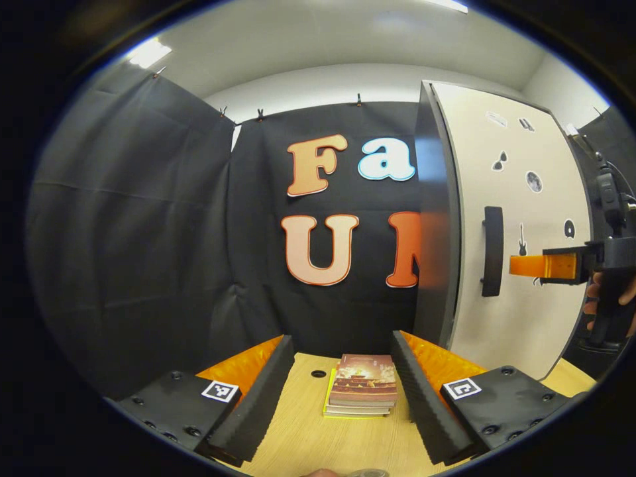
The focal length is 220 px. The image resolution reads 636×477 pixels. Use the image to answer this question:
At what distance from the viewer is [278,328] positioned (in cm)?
89.7

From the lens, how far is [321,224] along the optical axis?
2.613 ft

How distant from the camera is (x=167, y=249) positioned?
606 millimetres

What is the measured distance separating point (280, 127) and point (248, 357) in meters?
1.070

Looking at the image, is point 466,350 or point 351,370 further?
point 351,370

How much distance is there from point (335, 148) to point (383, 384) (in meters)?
0.983

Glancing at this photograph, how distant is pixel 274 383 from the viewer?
9.4 cm

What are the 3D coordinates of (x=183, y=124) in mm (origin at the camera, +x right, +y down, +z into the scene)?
(-569, -521, 615)

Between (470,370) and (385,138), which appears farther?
(385,138)

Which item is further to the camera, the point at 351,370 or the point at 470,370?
the point at 351,370

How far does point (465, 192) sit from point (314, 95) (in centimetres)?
111.9

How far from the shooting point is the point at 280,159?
87.4cm

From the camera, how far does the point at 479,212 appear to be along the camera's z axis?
0.256 m

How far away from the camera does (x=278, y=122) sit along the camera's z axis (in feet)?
2.983

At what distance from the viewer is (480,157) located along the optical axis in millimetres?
251

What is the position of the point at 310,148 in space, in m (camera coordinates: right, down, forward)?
(-0.041, -0.444, 0.850)

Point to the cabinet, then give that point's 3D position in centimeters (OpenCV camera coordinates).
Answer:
[437, 225], at (24.6, -3.1, 38.7)

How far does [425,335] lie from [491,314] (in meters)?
0.212

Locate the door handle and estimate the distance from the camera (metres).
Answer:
(492, 250), 0.214 metres

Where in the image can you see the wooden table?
[308,430]
